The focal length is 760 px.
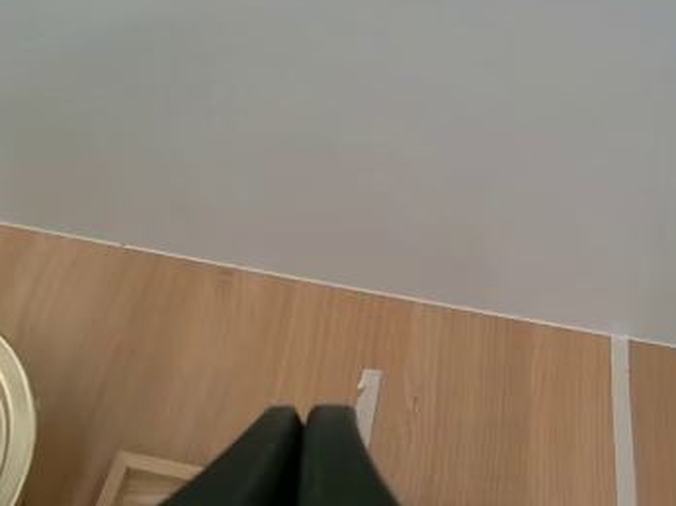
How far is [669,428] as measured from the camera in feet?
1.54

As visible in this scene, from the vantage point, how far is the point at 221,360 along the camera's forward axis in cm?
49.0

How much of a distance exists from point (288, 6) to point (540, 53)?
0.12m

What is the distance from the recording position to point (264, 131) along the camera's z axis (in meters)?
0.41

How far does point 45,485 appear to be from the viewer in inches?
17.30

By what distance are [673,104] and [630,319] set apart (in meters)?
0.19

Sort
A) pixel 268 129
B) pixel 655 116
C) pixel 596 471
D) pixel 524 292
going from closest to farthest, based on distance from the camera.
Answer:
1. pixel 655 116
2. pixel 268 129
3. pixel 596 471
4. pixel 524 292

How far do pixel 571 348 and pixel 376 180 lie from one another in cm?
18.7

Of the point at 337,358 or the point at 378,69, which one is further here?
the point at 337,358

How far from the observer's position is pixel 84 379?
1.571 ft

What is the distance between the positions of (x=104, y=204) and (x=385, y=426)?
0.755 ft

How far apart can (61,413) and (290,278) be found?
16.6 cm

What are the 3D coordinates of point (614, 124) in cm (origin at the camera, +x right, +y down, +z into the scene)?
(13.4, -6.2, 35.5)

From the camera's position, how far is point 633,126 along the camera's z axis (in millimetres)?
353

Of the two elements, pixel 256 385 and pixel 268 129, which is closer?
pixel 268 129

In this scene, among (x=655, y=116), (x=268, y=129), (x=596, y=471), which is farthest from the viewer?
(x=596, y=471)

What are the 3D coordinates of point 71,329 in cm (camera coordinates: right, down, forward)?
(-17.0, 4.9, 50.0)

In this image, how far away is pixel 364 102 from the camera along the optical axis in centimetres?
37.8

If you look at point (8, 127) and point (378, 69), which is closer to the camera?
point (378, 69)

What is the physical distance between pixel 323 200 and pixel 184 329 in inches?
5.21

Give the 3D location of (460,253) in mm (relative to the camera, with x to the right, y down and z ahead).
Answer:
(76, 0, 466)

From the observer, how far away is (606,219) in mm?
413

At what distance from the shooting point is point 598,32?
0.32 m
